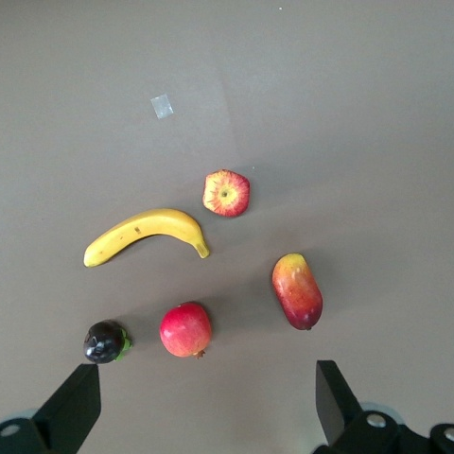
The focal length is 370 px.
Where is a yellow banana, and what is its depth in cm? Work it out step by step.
Position in the image: (141, 232)
Edges: (95, 240), (201, 232)
Apparent span = √((201 − 95)² + (240 − 232)²) = 106 px
Actual span ≈ 16.0 cm
Distance from the camera = focal length × actual span / apparent span = 370 × 16.0 / 106 = 55.8 cm
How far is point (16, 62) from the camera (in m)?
0.52
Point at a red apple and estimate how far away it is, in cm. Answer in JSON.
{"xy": [226, 193], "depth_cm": 50.0}
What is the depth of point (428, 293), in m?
0.60
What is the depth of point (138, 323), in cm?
59.9
